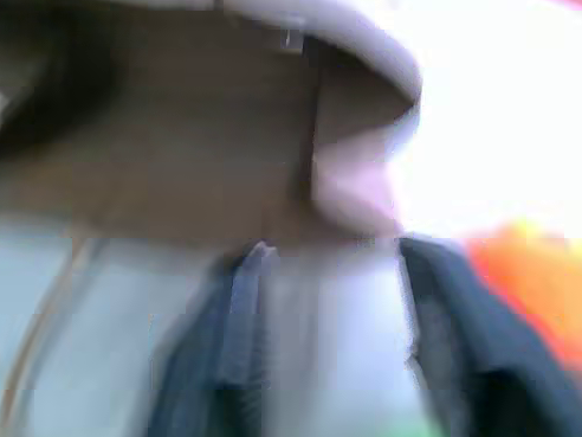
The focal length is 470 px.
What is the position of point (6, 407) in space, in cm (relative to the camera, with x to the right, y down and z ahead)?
(-10.3, 6.8, 16.7)

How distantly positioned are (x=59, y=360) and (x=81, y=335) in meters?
0.011

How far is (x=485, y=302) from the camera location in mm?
73

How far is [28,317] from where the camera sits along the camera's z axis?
0.184 m

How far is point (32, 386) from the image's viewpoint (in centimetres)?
17.2

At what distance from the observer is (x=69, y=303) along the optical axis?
0.616ft

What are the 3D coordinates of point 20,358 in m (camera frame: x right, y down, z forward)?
(-0.103, 0.053, 0.176)

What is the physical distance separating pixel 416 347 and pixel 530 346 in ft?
0.100

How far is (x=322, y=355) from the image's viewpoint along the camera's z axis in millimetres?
178

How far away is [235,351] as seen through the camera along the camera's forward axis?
0.068m

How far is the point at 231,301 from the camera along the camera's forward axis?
0.252 ft

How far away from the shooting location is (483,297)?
7.4 cm

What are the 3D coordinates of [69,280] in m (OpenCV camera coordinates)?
(-0.091, 0.025, 0.192)

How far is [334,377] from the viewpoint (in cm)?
17.4
